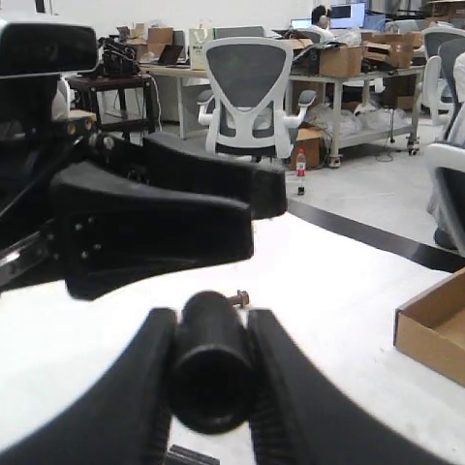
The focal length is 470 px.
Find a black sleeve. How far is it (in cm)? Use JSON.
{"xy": [210, 372], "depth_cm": 9.3}
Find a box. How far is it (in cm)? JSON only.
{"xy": [464, 325], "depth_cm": 46.8}
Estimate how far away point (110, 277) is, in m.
0.195
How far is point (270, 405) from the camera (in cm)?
8.5
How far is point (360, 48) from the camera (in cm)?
342.1
